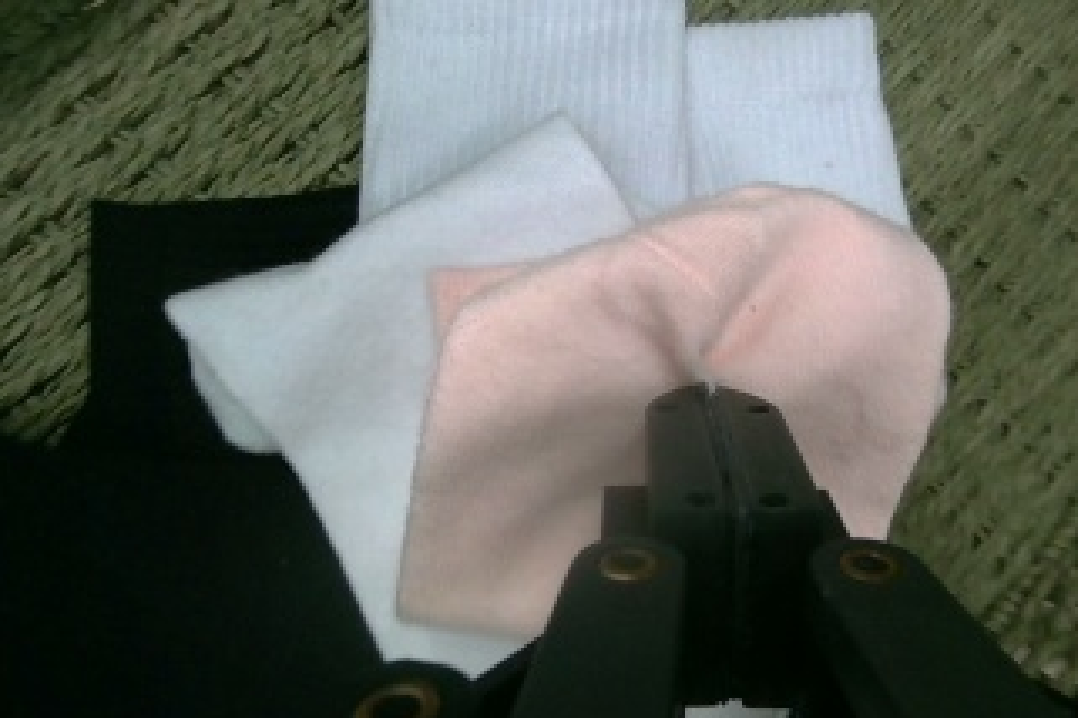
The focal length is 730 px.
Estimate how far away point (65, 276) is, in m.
0.154
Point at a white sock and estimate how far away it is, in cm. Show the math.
Position in the image: (488, 65)
Edge pixels: (367, 110), (683, 110)
Apparent size = 683 - 367 = 316 px
Actual size ≈ 6.8 cm
Distance = focal length * actual size / apparent size = 730 * 6.8 / 316 = 15.7 cm
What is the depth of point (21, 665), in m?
0.134
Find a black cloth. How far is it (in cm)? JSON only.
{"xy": [149, 645], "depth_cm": 13.6}
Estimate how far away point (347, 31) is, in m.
0.165
